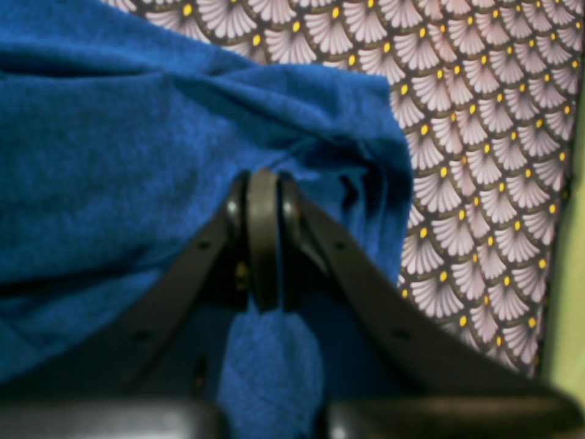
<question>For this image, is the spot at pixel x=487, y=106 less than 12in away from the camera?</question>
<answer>Yep</answer>
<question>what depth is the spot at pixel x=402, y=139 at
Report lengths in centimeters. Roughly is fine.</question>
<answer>16cm</answer>
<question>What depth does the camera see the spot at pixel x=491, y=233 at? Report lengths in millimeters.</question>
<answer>227mm</answer>
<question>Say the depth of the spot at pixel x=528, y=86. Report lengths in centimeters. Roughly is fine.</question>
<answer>25cm</answer>
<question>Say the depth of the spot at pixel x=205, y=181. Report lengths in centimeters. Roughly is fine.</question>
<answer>15cm</answer>
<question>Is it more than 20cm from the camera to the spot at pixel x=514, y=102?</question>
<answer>Yep</answer>
